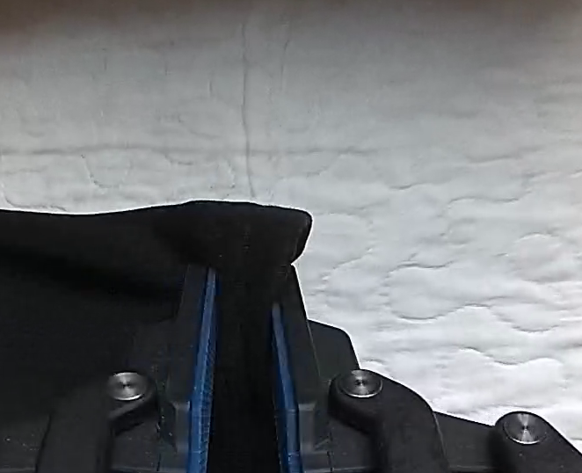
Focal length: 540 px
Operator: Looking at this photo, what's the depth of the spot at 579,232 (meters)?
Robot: Depth: 0.158 m.
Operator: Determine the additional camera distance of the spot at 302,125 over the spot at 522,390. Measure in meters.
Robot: Depth difference is 0.033 m.
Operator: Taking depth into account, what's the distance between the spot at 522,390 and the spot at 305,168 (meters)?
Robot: I'd say 0.098 m.
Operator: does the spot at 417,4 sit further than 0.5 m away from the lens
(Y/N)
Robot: N
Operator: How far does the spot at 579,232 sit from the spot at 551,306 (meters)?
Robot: Roughly 0.027 m in a straight line.
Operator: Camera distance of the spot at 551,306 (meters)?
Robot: It's about 0.152 m away.
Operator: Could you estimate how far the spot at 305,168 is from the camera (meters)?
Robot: It's 0.173 m away.
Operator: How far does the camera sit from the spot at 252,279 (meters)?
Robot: Approximately 0.148 m.
